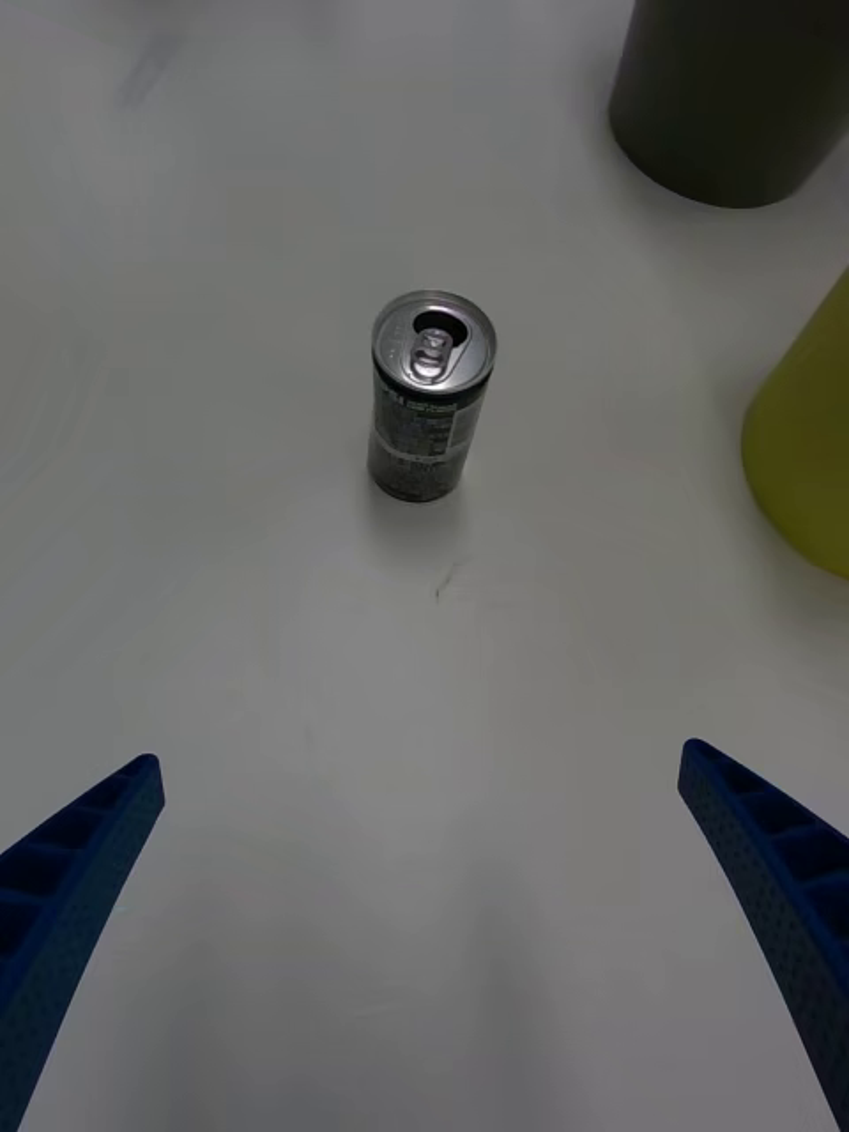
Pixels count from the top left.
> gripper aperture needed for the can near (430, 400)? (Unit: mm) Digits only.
46
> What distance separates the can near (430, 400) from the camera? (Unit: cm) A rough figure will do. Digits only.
28
